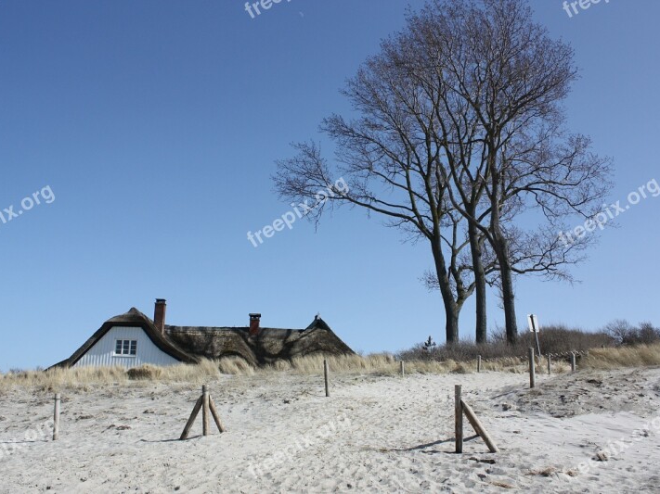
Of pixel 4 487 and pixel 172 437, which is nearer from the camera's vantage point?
pixel 4 487

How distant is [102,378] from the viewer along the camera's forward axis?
23.0 m

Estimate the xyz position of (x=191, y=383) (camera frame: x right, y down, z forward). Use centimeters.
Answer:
(-496, 490, 2174)

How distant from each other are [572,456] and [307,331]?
1097 inches

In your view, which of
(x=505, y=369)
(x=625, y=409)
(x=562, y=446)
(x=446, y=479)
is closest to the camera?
(x=446, y=479)

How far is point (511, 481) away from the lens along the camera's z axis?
28.1 feet

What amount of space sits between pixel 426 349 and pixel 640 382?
1223cm

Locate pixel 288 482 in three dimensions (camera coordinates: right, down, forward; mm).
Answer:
(-661, 3734, 9616)

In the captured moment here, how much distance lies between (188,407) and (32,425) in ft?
13.9

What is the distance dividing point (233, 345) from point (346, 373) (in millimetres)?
13836

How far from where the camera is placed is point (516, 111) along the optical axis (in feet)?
80.9

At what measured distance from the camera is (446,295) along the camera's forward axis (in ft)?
90.5

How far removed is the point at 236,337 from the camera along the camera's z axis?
3580 centimetres

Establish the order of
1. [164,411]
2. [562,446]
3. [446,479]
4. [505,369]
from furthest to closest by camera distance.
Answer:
[505,369], [164,411], [562,446], [446,479]

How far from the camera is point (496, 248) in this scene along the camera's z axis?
24.9 m

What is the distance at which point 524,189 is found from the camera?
1054 inches

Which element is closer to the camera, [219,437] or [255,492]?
[255,492]

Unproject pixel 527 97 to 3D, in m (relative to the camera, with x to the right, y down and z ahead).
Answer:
(7.82, -5.91, 24.16)

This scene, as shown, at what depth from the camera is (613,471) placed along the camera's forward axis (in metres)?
8.93

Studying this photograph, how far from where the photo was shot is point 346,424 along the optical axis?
1387cm

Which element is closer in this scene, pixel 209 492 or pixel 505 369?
pixel 209 492

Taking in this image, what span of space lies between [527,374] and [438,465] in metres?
10.9

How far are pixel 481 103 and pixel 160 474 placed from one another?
20275mm
